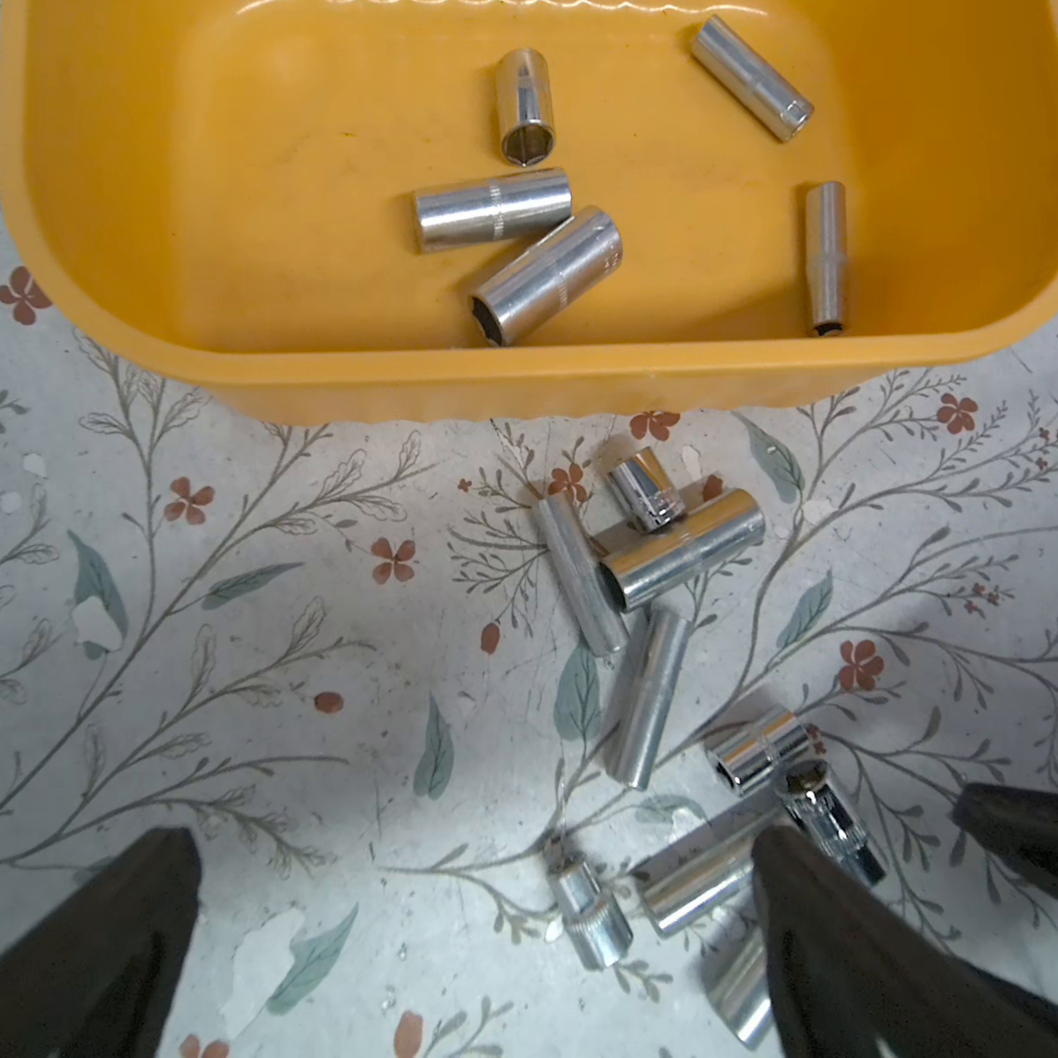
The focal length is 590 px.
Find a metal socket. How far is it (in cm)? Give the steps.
Location: (719, 529)
Endpoints: (609, 588), (759, 508)
Apparent size = √((759 − 609)² + (588 − 508)²) = 170 px
Physical size ≈ 5.1 cm
Distance = focal length × physical size / apparent size = 590 × 5.1 / 170 = 17.7 cm
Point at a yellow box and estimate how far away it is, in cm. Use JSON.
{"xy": [224, 139], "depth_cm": 19.2}
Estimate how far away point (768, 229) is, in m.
0.20
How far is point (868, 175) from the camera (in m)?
0.20
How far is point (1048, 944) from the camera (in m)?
0.17
